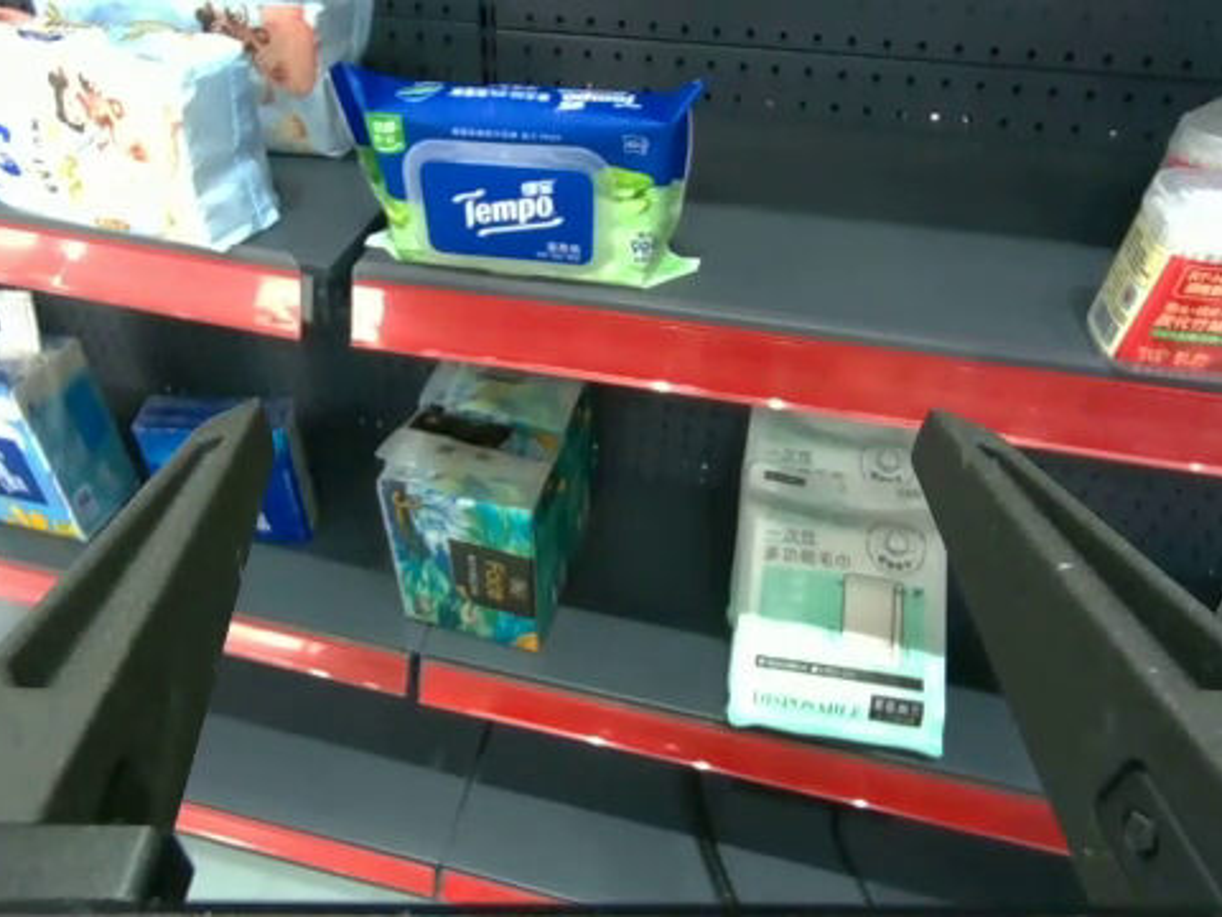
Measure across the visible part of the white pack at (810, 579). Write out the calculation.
Actual span ≈ 17.5 cm
Edges: (734, 571), (946, 594)
Span in pixels = √((946 − 734)² + (594 − 571)²) = 213 px
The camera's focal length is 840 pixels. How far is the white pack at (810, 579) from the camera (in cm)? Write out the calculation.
Depth = focal length × actual span ÷ span in pixels = 840 × 17.5 ÷ 213 = 69.0 cm
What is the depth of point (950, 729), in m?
0.705
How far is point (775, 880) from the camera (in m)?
0.950
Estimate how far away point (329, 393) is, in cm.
92.1
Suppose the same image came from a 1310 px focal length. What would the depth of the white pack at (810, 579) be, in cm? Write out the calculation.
Depth = focal length × actual span ÷ span in pixels = 1310 × 17.5 ÷ 213 = 107.6 cm
